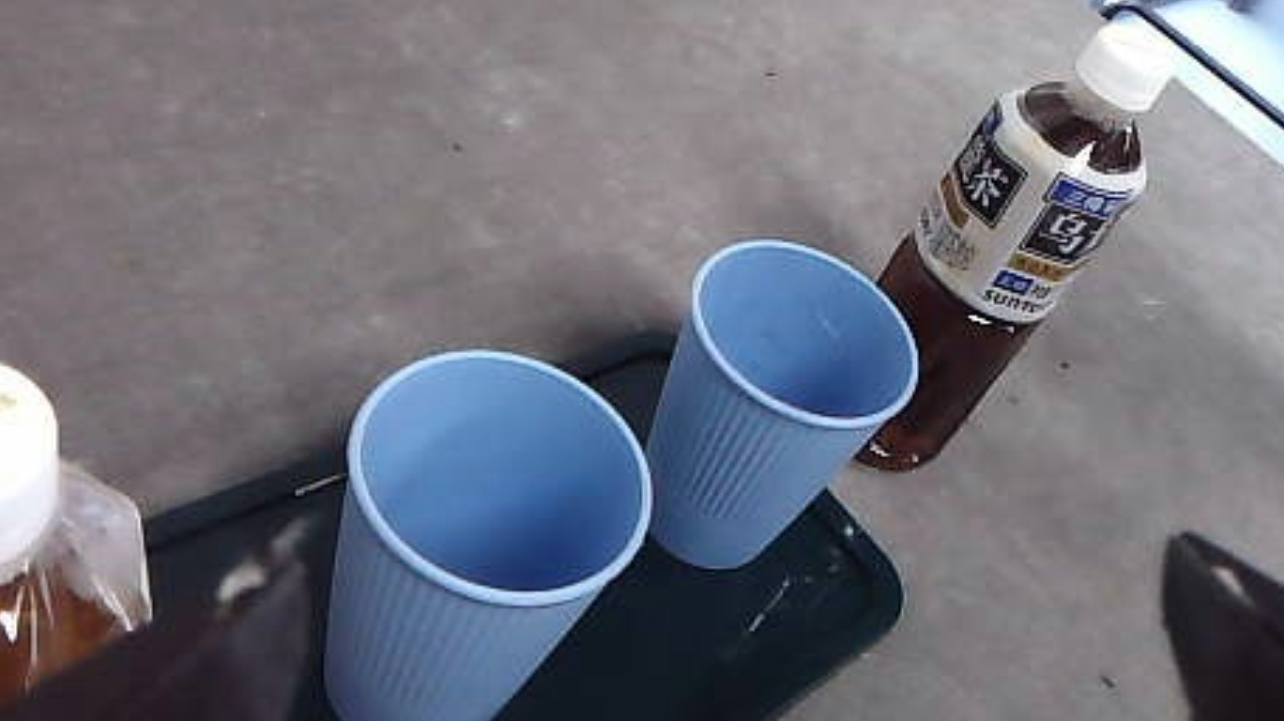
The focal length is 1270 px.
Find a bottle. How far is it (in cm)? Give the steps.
Location: (1048, 170)
Endpoints: (934, 192), (1063, 288)
Span in the image = sqrt((1063 - 934)^2 + (288 - 192)^2) = 161 px
True span ≈ 6.1 cm
Distance from the camera = focal length * true span / span in the image = 1270 * 6.1 / 161 = 48.1 cm
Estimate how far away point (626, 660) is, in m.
0.44
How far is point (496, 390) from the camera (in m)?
0.38
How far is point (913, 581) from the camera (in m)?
0.52
